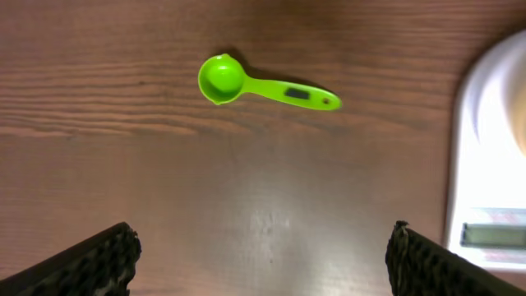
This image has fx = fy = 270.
- fingertips to the green scoop @ x=246, y=85, forward component along the gripper's axis only in centimetres? Number only.
= 19.3
- Determine the left-right offset of the green scoop @ x=246, y=85 from the fingertips. Answer in centimetres. Number only. Count left as positive.
= +1.8
- how about the green scoop @ x=246, y=85, up or down from the gripper axis in the gripper cam?
= up
